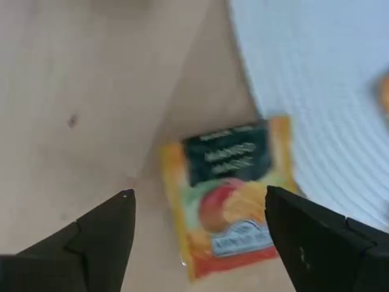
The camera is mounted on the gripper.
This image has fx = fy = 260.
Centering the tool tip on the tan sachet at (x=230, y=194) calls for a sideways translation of 1.6 cm to the right.
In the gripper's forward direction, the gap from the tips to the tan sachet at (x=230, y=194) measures 1.2 cm.
